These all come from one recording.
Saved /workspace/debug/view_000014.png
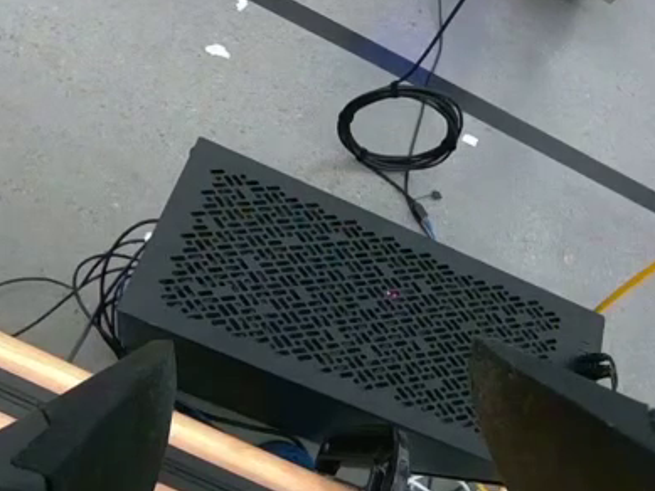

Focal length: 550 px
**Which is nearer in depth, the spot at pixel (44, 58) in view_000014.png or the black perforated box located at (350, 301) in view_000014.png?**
the black perforated box located at (350, 301) in view_000014.png

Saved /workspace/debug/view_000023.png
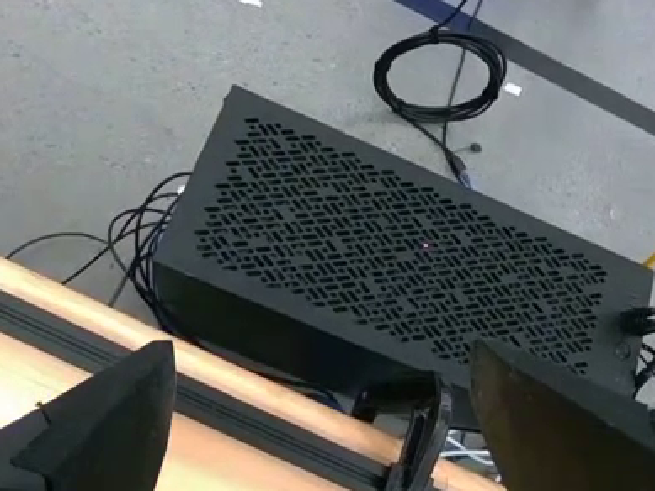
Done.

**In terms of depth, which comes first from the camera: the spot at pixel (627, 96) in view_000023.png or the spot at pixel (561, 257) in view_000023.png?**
the spot at pixel (561, 257) in view_000023.png

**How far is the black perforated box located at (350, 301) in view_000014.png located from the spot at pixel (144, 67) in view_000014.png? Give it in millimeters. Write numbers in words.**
nine hundred seventy-seven millimetres

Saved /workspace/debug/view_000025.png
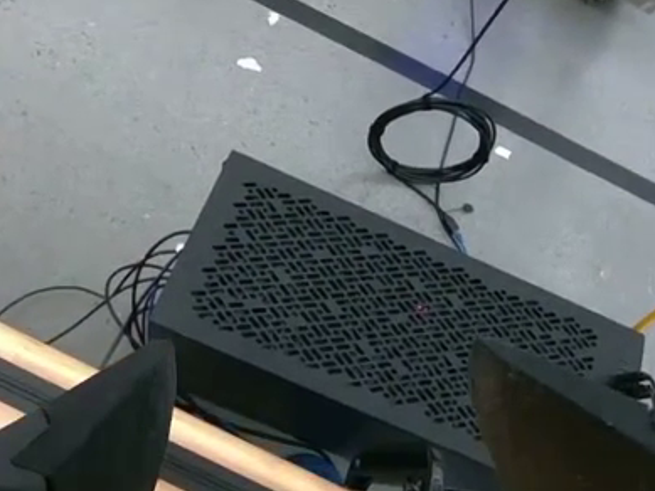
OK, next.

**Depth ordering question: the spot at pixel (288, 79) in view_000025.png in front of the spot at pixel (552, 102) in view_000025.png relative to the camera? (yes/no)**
yes

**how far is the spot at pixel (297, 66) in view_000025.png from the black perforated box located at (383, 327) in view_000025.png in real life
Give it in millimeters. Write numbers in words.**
one thousand eighteen millimetres

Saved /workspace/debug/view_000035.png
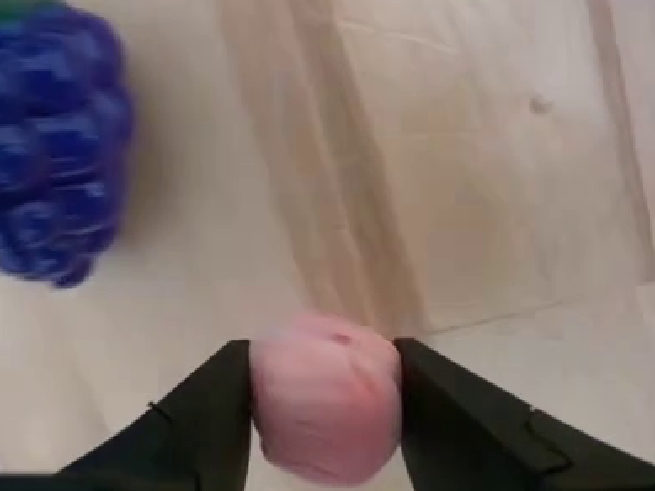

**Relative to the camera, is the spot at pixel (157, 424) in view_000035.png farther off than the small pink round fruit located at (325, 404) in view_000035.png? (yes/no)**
no

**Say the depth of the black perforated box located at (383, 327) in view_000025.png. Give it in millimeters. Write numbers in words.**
six hundred sixty-seven millimetres

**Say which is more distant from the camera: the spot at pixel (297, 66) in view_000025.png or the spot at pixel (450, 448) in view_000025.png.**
the spot at pixel (297, 66) in view_000025.png

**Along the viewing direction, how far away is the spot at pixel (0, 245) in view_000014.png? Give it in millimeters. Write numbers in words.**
one thousand one hundred three millimetres

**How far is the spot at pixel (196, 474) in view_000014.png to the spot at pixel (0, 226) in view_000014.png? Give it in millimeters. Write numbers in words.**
one thousand fifty-nine millimetres

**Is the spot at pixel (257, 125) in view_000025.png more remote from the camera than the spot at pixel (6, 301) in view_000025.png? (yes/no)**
yes

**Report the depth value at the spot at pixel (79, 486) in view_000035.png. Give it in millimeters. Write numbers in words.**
thirty-two millimetres

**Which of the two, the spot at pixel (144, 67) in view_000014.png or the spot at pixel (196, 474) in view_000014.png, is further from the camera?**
the spot at pixel (144, 67) in view_000014.png

